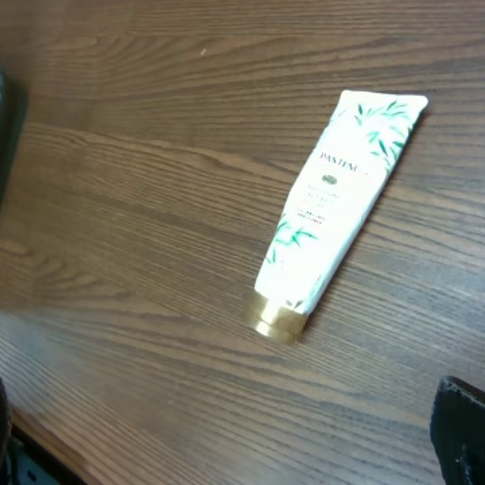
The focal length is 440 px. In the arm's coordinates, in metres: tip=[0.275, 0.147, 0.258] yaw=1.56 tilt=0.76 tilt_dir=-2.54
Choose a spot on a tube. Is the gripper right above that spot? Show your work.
Tube: at (349, 166)
Going straight down, the gripper lands at: (393, 341)
Offset right in the picture ≈ -0.020 m
Offset up in the picture ≈ 0.132 m
Picture right, in the arm's axes = (cos(yaw), sin(yaw)) = (cos(1.56), sin(1.56)) = (0.011, 1.000)
Picture up, in the arm's axes = (-sin(yaw), cos(yaw)) = (-1.000, 0.011)
Move = offset right * picture right + offset up * picture up = -0.020 * (0.011, 1.000) + 0.132 * (-1.000, 0.011) = (-0.132, -0.019) m
Target = tip + move = (0.275, 0.147) + (-0.132, -0.019) = (0.143, 0.128) m
Length of the move = sqrt((-0.132)^2 + (-0.019)^2) = 0.133 m
Lined up (within 0.02 m)? 0.133 >= 0.02, so no
